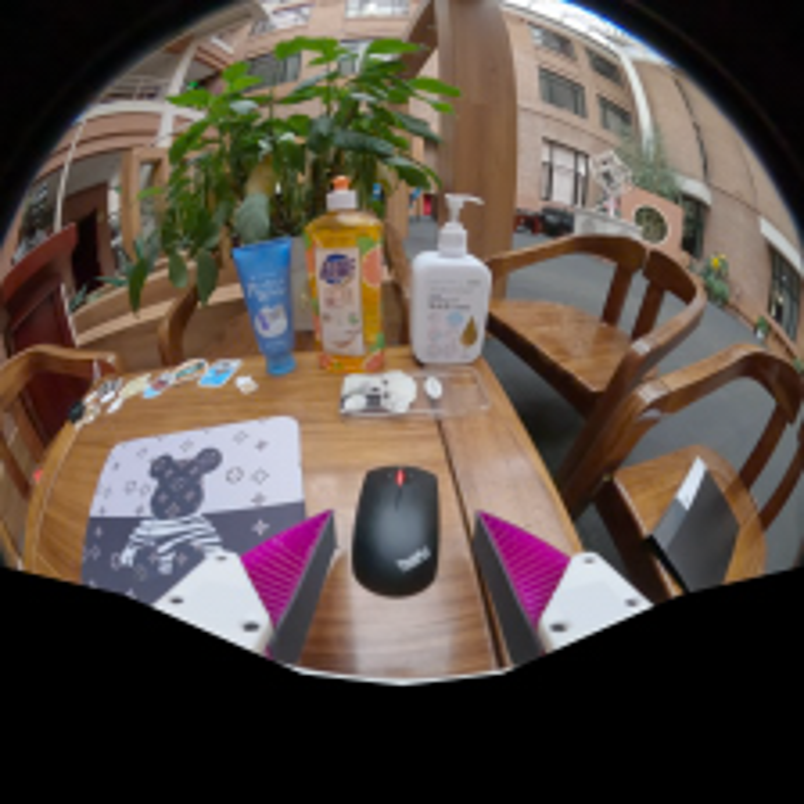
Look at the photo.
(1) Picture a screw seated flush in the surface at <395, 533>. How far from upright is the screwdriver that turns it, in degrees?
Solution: 3
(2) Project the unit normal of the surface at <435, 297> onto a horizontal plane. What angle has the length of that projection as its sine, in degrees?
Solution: 87
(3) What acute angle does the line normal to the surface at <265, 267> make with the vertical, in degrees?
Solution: 80
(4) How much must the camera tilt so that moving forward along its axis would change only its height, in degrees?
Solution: 51
